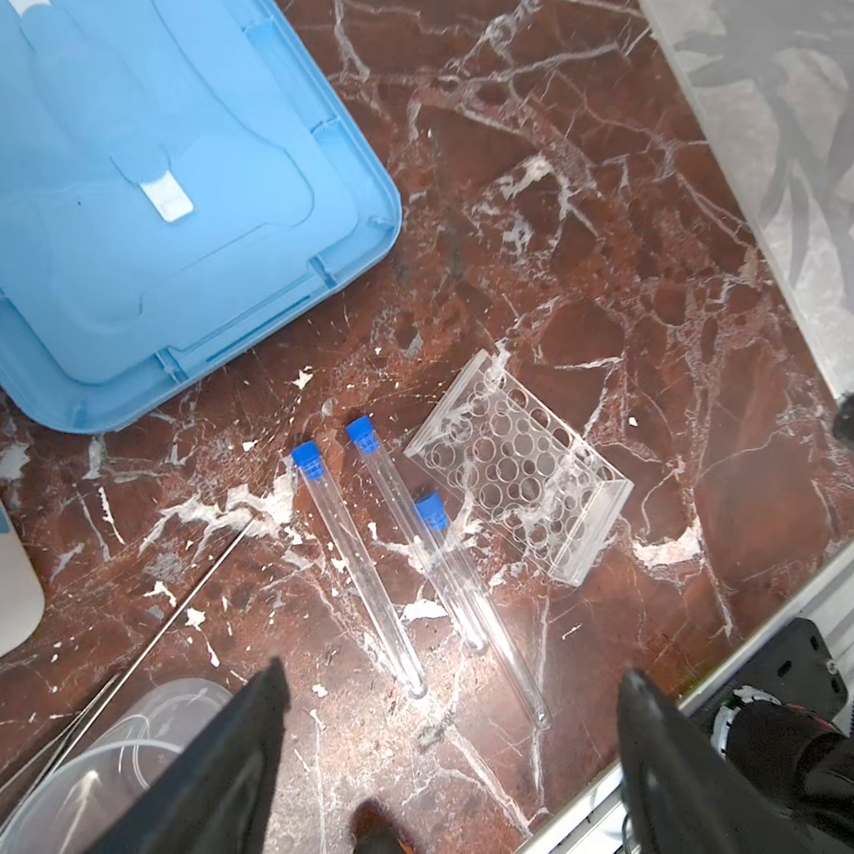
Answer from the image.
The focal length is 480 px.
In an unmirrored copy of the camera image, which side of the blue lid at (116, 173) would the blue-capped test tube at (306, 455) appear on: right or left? right
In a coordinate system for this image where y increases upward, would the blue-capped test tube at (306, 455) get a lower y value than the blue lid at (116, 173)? yes
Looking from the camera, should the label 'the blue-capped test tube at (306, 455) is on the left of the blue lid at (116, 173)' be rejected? yes
